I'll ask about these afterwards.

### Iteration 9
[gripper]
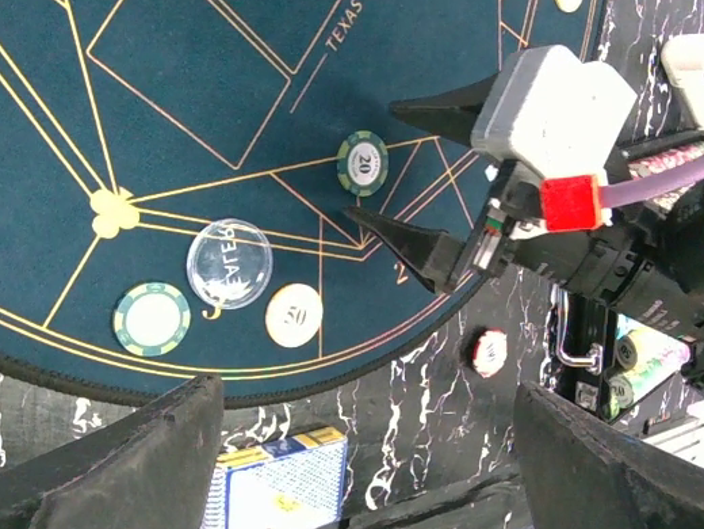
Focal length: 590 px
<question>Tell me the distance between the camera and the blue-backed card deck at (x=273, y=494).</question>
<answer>372 millimeters</answer>

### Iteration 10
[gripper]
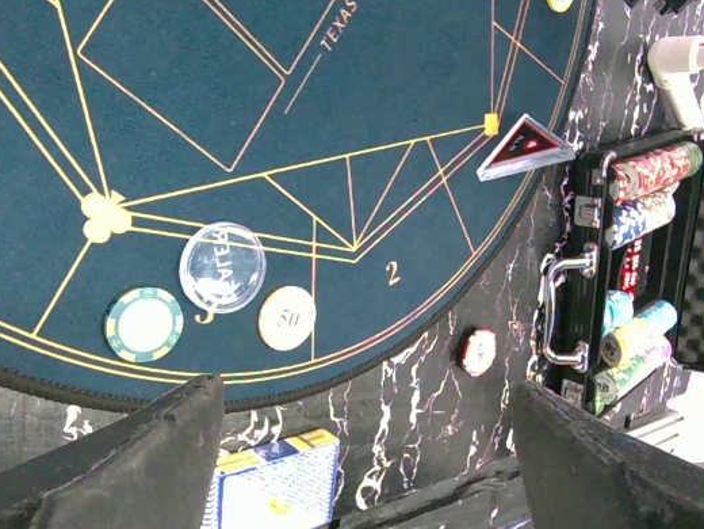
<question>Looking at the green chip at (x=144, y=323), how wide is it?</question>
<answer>39 millimeters</answer>
